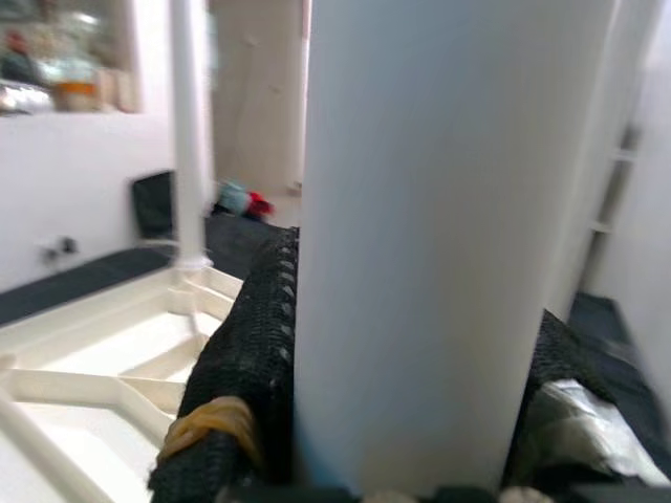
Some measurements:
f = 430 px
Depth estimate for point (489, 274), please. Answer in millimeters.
61

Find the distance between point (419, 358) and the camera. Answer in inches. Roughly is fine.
2

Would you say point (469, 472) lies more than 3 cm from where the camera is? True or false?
true

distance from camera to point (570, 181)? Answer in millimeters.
64

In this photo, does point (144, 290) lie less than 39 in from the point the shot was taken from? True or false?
true

